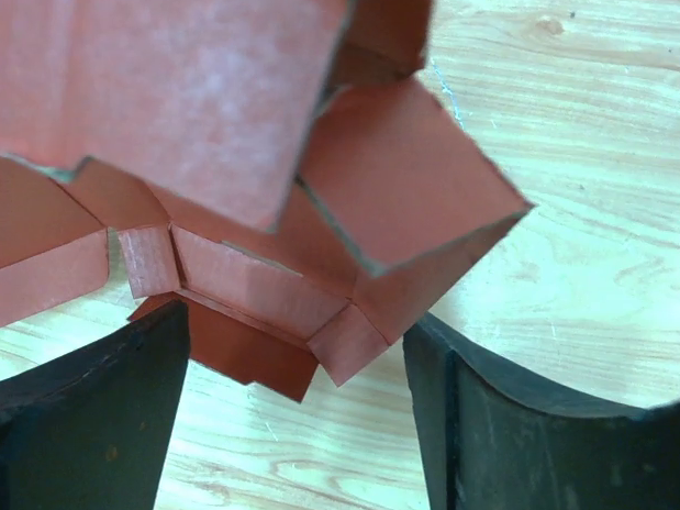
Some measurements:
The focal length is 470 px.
closer to viewer the spot at pixel (254,436) vs the spot at pixel (151,364): the spot at pixel (151,364)
closer to viewer the spot at pixel (679,448) vs the spot at pixel (70,229): the spot at pixel (679,448)
the spot at pixel (449,87) observed depth: 0.179 metres
depth of the spot at pixel (661,77): 0.173 metres
depth of the spot at pixel (601,347): 0.177 metres
dist the spot at pixel (449,87) to the spot at pixel (151,364): 0.142 metres
